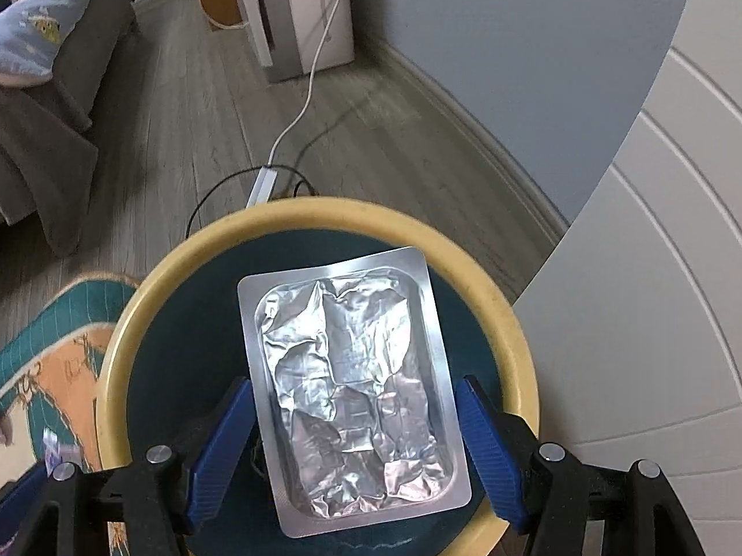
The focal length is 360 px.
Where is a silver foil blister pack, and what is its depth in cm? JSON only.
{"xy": [361, 440], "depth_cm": 10.8}
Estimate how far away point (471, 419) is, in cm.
10.0
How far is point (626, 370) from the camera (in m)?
0.201
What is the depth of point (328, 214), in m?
0.226
